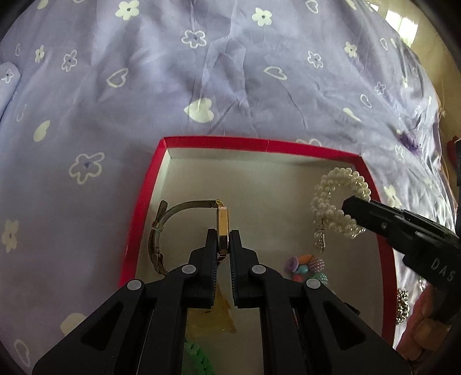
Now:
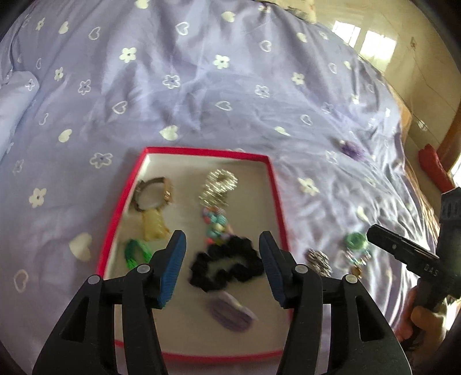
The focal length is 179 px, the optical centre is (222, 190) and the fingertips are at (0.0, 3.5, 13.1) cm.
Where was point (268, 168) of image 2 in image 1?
[363, 173]
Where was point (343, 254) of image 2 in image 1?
[417, 285]
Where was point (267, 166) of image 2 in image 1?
[359, 169]
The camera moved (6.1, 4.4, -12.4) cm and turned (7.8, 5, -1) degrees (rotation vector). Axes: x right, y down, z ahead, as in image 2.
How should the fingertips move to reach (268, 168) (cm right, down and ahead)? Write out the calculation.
Same point in image 1: (363, 173)
Lens distortion: too large to triangulate
Depth ≈ 28.2 cm
Right of the camera ≈ 7.6 cm
Down from the camera ≈ -3.6 cm
From the fingertips = (right, down, depth) − fingertips = (7.6, -3.6, 28.2) − (0.0, 3.5, 13.1) = (7.6, -7.1, 15.1) cm
Would the fingertips close on that exact spot? no
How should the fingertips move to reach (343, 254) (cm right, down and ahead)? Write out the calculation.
Same point in image 1: (417, 285)
Lens distortion: too large to triangulate
Depth ≈ 22.1 cm
Right of the camera ≈ 19.2 cm
Down from the camera ≈ 10.2 cm
From the fingertips = (right, down, depth) − fingertips = (19.2, 10.2, 22.1) − (0.0, 3.5, 13.1) = (19.2, 6.7, 9.0) cm
Would the fingertips close on that exact spot? no
